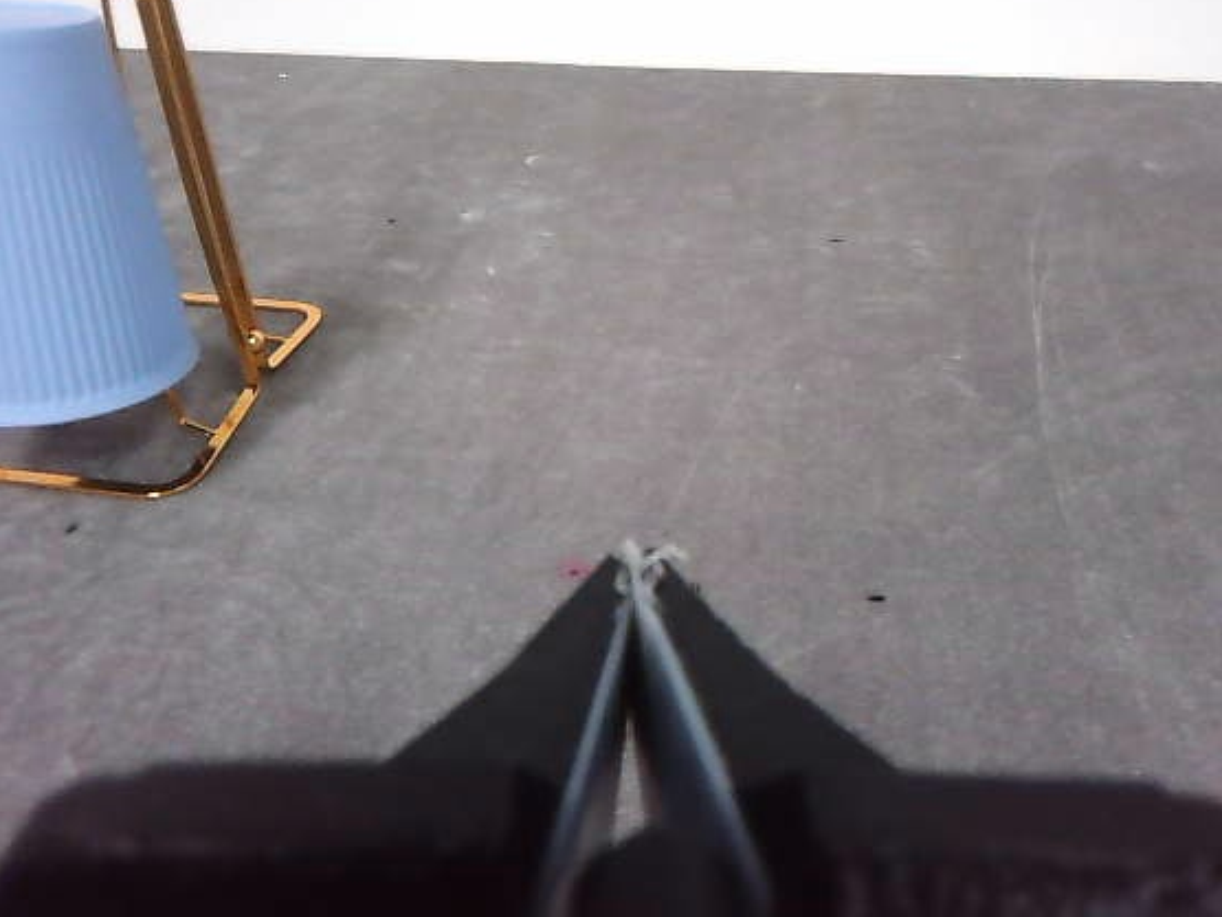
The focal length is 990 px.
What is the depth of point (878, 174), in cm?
55.6
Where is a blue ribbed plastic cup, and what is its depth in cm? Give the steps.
Position in the image: (51, 313)
Endpoints: (60, 5), (60, 421)
Size in pixels = 421 - 5 = 416 px
True size ~ 11.4 cm
Depth = focal length * true size / size in pixels = 990 * 11.4 / 416 = 27.1 cm
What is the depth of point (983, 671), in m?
0.27
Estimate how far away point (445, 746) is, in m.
0.08
